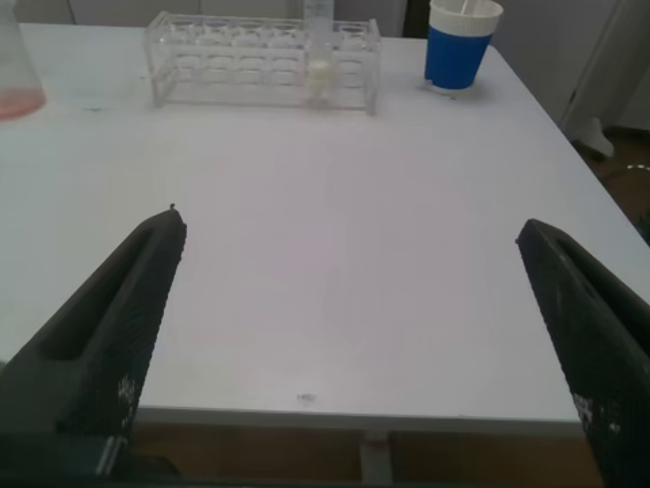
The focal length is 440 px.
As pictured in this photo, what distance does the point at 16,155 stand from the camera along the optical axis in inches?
15.45

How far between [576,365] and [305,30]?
1.422ft

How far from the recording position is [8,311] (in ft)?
0.887

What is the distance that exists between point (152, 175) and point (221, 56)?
0.531 ft

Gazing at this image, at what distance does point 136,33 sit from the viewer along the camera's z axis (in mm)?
613

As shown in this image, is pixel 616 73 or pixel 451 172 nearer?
pixel 451 172

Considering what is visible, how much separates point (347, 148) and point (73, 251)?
0.826 feet

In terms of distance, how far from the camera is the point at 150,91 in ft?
1.620

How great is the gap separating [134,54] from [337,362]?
50.7 centimetres

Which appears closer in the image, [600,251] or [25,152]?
[600,251]

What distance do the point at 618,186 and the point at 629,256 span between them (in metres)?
1.527

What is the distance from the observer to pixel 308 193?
37.3 cm

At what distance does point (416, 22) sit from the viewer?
1223 mm

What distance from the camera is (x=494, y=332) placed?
27.8 centimetres

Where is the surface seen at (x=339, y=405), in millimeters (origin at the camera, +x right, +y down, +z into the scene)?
(8, 88, 238)

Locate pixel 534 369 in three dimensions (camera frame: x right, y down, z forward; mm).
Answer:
(124, 74, 260)

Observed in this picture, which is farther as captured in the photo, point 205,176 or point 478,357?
point 205,176

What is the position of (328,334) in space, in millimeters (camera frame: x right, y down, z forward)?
(2, 56, 271)

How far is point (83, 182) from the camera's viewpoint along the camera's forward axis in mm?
369

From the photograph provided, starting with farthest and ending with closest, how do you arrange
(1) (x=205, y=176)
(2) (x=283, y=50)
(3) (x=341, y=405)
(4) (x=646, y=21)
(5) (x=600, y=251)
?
(4) (x=646, y=21) → (2) (x=283, y=50) → (1) (x=205, y=176) → (5) (x=600, y=251) → (3) (x=341, y=405)

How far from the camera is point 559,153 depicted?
436 mm

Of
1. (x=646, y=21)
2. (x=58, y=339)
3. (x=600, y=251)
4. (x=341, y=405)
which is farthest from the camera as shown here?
(x=646, y=21)

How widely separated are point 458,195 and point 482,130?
0.124 metres
